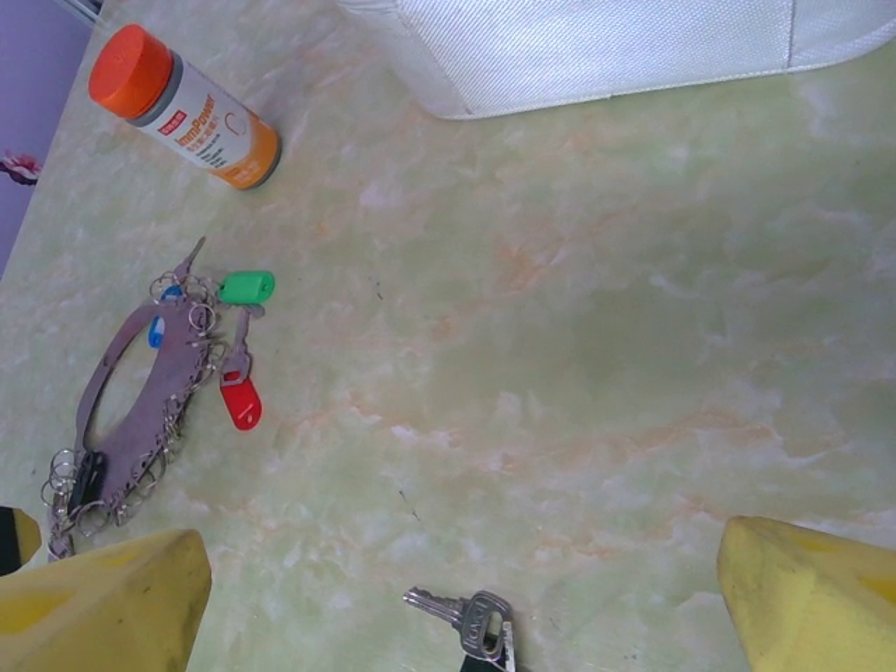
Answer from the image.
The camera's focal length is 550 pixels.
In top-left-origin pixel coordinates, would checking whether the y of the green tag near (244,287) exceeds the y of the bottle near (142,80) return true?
yes
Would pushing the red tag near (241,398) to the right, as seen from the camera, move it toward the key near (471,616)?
yes
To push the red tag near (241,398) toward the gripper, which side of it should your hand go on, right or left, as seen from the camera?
left
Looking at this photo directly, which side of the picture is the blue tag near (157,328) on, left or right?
left
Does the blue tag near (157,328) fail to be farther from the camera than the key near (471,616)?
no
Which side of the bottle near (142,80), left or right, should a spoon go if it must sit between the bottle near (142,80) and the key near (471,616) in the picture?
right
